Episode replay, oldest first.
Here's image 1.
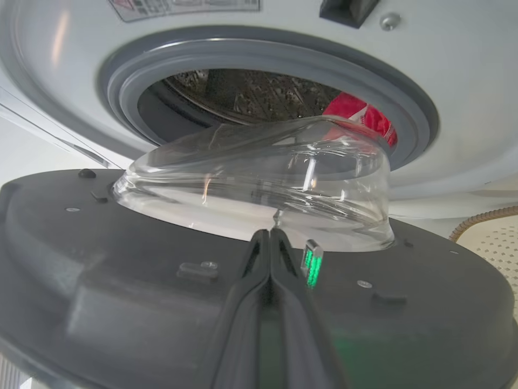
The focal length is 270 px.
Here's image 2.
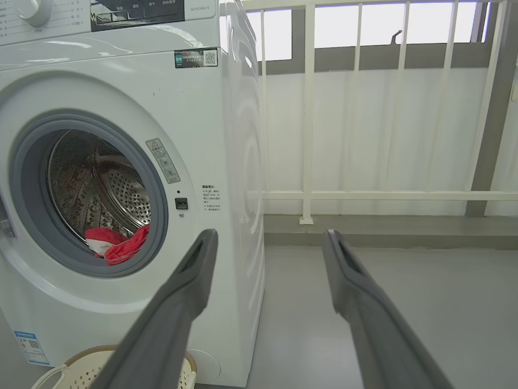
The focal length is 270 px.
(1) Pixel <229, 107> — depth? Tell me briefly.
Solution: I'd estimate 42.9 cm.
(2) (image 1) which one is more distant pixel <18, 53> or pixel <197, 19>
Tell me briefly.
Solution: That would be pixel <18, 53>.
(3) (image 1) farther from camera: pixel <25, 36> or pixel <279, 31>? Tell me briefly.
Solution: Probably pixel <25, 36>.
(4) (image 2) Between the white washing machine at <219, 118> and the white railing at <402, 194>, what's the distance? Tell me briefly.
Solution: Around 110.9 cm, point to point.
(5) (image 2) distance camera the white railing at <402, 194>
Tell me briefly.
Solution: Around 123.0 cm.
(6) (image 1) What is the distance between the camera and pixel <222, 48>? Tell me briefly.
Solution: Somewhere near 15.0 cm.
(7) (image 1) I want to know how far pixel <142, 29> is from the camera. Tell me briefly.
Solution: Roughly 14.8 cm from the viewpoint.
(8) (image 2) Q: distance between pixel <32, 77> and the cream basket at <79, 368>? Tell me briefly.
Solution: 56.9 cm
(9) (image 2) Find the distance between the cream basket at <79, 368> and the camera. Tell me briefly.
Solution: Close to 53.5 cm.
